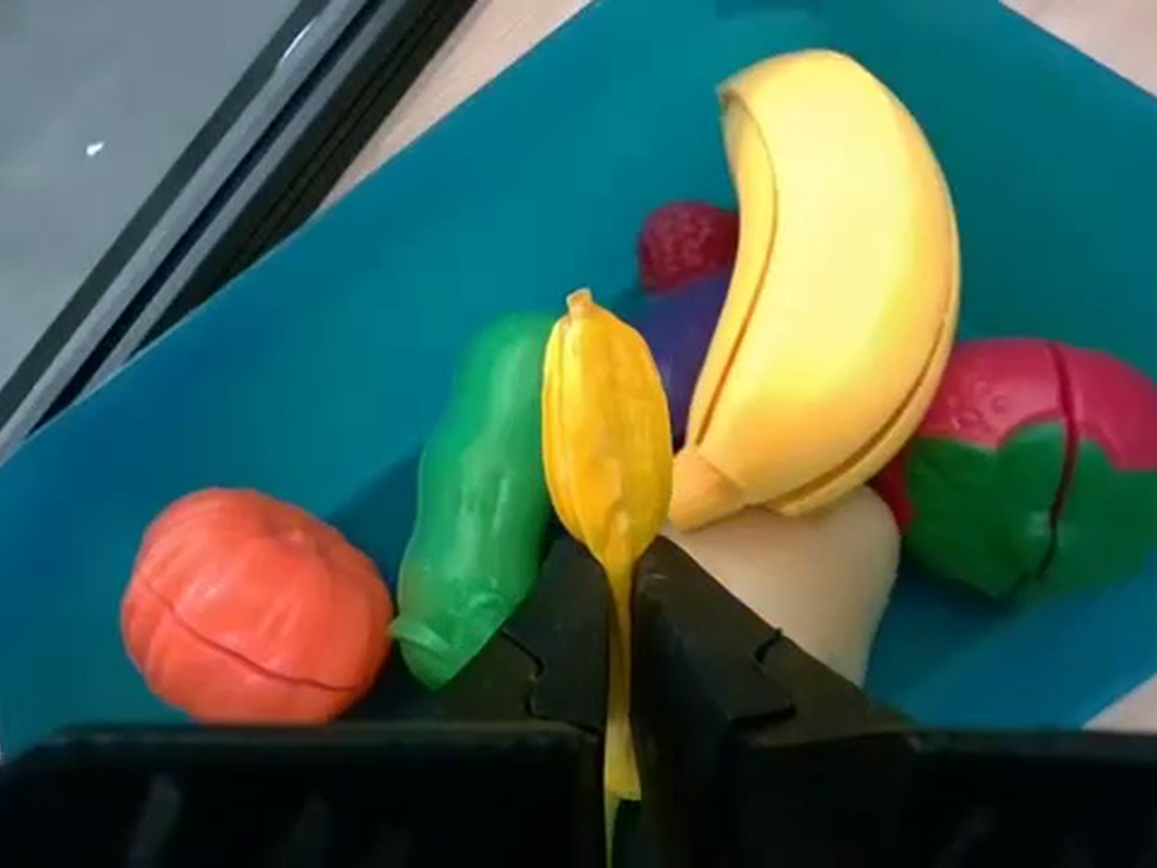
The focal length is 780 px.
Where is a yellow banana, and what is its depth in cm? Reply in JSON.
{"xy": [832, 338], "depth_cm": 11.0}
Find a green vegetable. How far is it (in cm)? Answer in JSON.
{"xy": [483, 502], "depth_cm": 14.7}
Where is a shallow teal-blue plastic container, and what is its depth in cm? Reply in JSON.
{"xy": [1131, 227], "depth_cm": 10.6}
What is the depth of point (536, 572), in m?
0.14
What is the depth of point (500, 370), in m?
0.15
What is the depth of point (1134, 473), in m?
0.11
